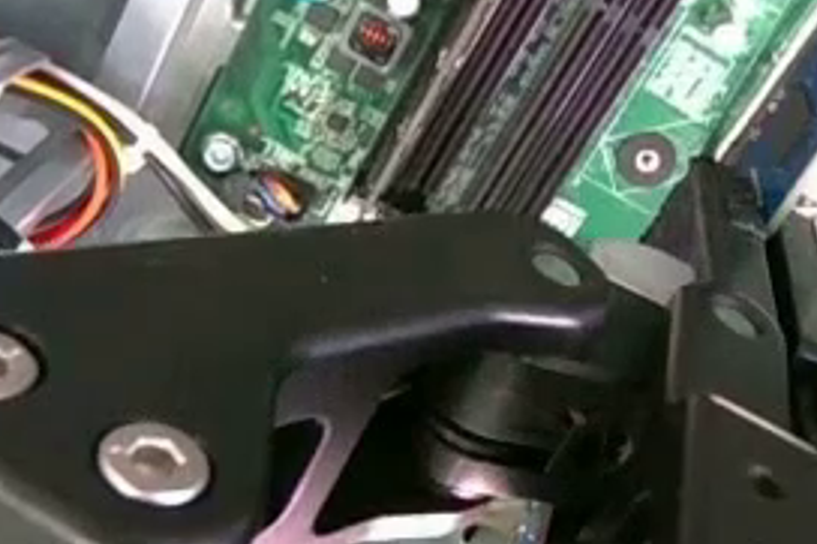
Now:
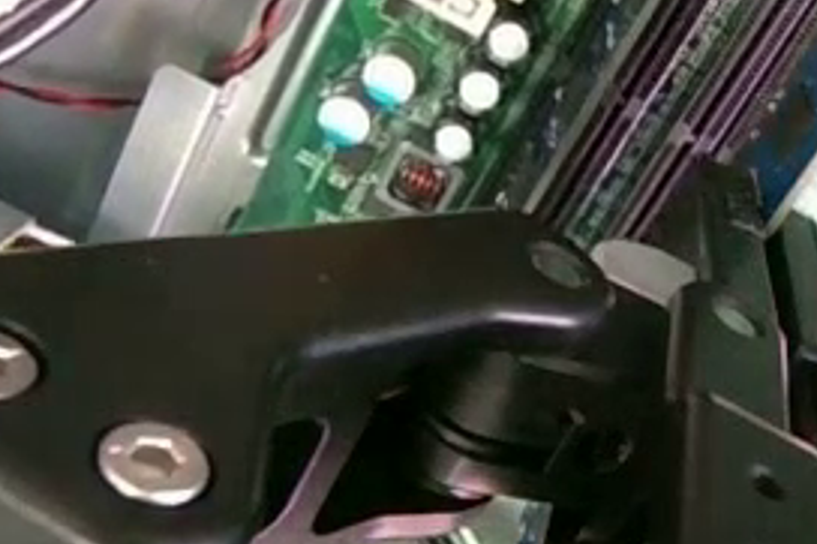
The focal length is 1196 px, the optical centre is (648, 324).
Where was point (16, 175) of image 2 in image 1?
[34, 22]
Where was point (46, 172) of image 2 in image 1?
[57, 32]
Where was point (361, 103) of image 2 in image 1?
out of view
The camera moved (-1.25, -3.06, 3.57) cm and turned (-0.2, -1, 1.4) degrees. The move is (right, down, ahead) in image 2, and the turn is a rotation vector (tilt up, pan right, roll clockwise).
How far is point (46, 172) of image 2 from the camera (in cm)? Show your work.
In image 1: (57, 32)
Lens distortion: small
Corrected for the turn = (57, 32) rotated by (0.2, 1, -1.4) degrees = (75, 44)
Shift in y = 44 - 172 = -128 px
Pixels from centre = 44 - 324 = -280 px
Depth = (focal length * move down - pixels from centre * move ahead) / shift = (1196 * (-3.06) - (-280) * 3.57) / (-128) = (-3659.76 - (-999.6)) / (-128) = -2660.16 / (-128) = 20.8 cm
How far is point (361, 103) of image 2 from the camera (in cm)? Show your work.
In image 1: out of view, so can't triangulate
Depth: about 18.0 cm
